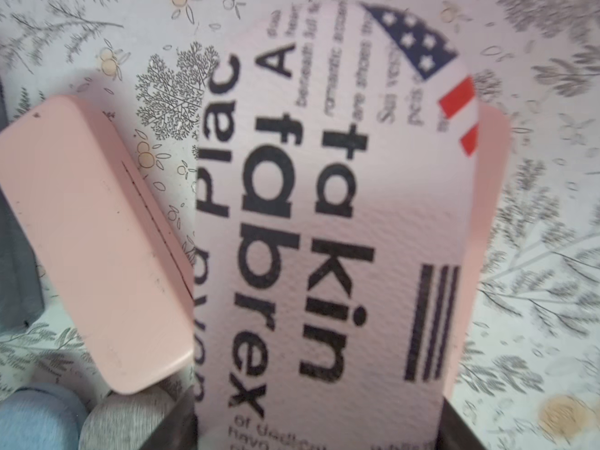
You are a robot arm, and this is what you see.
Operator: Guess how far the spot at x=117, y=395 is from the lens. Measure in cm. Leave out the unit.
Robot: 18.8
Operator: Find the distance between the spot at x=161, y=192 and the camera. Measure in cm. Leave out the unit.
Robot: 19.2
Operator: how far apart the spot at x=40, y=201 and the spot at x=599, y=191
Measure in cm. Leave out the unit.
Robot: 31.9
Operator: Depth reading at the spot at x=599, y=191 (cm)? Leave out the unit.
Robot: 18.3
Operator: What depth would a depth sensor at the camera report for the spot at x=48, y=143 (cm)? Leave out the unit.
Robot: 16.1
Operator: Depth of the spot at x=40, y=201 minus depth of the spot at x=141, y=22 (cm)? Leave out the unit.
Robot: -2.5
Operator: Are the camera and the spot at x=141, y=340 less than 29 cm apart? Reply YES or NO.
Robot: YES
